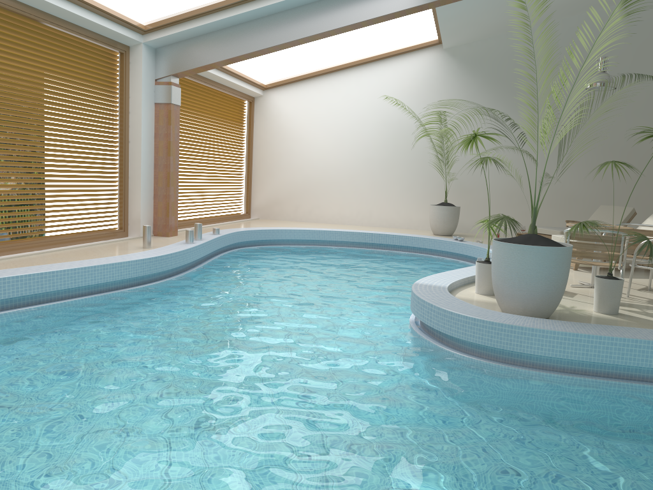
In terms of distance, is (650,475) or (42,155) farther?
(42,155)

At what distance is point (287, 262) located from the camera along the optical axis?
29.6 feet

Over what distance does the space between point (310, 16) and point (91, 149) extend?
3.88m

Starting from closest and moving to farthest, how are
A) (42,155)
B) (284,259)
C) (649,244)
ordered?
1. (649,244)
2. (42,155)
3. (284,259)

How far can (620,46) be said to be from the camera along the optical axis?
11957 millimetres

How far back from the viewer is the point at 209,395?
11.5 feet

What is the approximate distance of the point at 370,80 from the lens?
13.3 m

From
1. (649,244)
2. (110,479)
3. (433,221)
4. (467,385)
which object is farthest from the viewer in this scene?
(433,221)

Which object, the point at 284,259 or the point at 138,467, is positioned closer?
the point at 138,467

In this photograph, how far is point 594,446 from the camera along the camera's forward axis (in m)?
3.05

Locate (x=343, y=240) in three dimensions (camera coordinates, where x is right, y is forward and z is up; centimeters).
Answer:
(34, 1133, 10)

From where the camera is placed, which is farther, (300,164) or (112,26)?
(300,164)

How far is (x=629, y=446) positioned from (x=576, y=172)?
1045cm

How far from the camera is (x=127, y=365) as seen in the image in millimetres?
3959

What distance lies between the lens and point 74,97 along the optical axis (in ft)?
26.6

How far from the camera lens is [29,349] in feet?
13.8

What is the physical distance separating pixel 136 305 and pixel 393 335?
2.59 meters

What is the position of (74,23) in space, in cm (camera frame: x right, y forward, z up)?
(-339, 761, 298)

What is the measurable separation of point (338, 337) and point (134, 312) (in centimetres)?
203

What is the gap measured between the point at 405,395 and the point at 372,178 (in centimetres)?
1021

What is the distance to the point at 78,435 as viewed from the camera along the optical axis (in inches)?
114

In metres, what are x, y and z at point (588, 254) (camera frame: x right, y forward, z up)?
(2.69, 5.80, -0.09)

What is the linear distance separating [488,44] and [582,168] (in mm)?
3416
